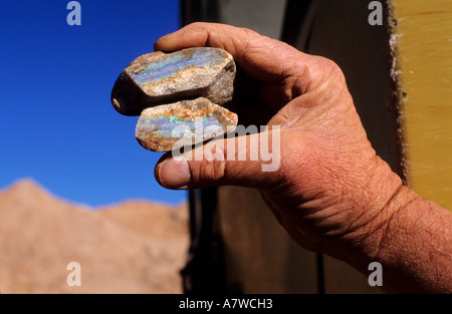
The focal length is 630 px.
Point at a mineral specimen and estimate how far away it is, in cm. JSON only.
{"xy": [178, 96], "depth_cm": 31.9}
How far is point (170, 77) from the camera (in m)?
0.314
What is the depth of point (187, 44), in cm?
32.8
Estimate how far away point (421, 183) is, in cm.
34.9
